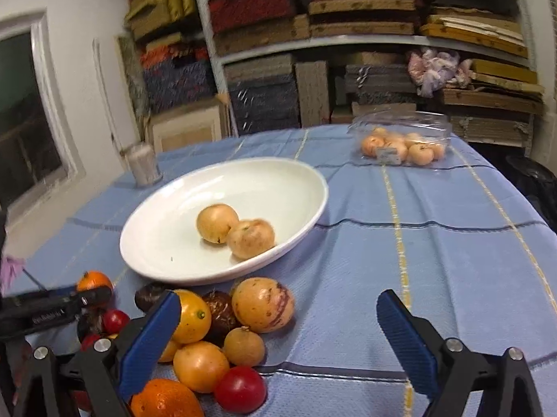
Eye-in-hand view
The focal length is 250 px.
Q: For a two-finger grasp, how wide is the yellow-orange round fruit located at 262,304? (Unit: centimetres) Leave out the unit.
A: 4.3
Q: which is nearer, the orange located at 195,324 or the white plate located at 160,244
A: orange
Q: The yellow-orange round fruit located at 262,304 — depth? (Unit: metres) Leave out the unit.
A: 0.158
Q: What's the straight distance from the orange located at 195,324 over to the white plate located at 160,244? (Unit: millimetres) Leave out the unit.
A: 176
